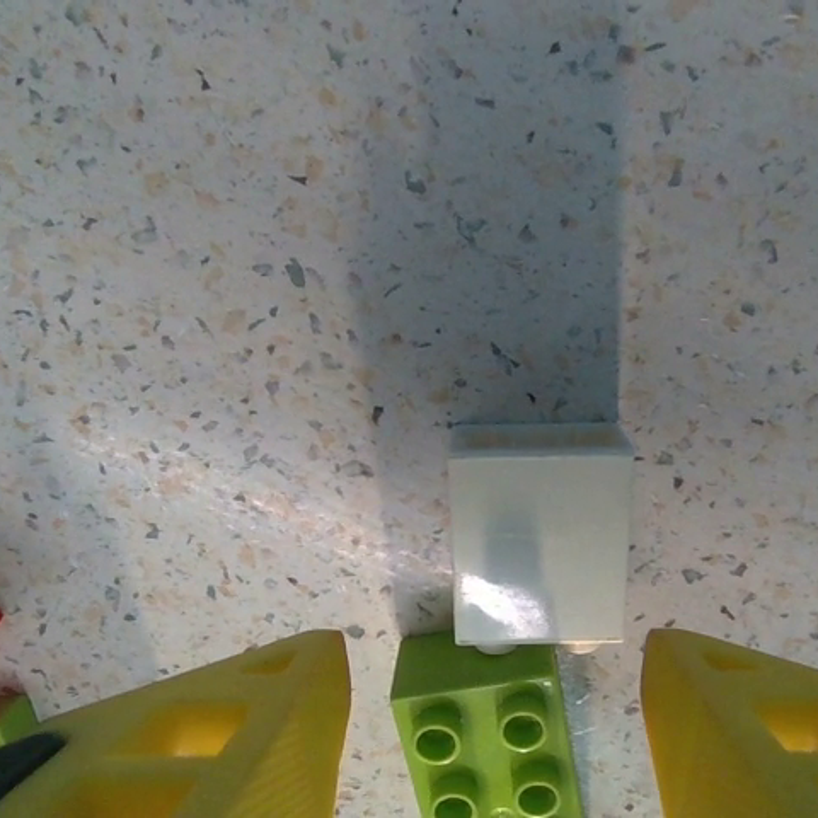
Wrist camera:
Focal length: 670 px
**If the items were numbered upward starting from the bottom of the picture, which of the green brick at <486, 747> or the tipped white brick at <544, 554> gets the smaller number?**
the green brick

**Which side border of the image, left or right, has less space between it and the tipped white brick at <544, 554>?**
right

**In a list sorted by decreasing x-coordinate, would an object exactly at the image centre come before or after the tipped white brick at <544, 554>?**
after

